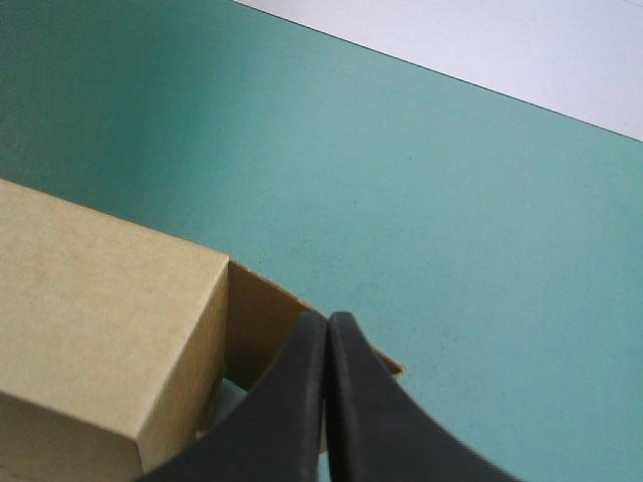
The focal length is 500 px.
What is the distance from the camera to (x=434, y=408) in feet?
1.412

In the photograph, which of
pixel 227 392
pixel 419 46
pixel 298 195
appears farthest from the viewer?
pixel 419 46

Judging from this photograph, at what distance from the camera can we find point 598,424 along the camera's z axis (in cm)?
45.2

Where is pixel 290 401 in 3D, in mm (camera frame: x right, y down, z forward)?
(-5, 30, 80)

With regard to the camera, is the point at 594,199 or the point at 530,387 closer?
the point at 530,387

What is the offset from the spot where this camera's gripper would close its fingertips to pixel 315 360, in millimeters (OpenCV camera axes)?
(-2, -5, -28)

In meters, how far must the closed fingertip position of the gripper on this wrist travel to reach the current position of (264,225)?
0.362

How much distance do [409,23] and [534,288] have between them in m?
0.339

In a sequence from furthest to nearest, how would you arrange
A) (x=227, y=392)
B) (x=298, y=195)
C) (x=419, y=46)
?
(x=419, y=46) > (x=298, y=195) > (x=227, y=392)

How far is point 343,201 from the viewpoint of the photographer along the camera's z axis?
1.664ft

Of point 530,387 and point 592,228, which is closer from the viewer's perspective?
point 530,387

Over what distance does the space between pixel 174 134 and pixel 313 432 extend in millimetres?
473

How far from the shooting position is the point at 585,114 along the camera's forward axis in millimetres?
641

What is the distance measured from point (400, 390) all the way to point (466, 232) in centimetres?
45.5

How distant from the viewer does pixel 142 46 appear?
0.549 m

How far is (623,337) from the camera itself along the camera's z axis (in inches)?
19.57

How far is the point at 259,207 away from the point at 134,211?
116 mm

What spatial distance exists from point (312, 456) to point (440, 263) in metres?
0.447

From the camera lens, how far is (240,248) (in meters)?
0.464

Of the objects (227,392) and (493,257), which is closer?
(227,392)

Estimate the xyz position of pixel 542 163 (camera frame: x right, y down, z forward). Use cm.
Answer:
(25.8, -6.4, 58.2)

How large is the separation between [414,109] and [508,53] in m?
0.149

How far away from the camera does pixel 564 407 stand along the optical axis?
1.486 ft

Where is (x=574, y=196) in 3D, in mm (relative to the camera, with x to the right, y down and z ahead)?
(288, -24, 568)

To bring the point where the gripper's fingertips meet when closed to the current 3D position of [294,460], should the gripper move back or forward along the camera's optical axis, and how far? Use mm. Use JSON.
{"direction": "back", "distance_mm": 59}

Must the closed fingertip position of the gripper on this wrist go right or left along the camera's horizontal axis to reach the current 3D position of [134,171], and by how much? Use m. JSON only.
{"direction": "left", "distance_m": 0.180}

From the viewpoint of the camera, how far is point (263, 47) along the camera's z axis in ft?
1.911
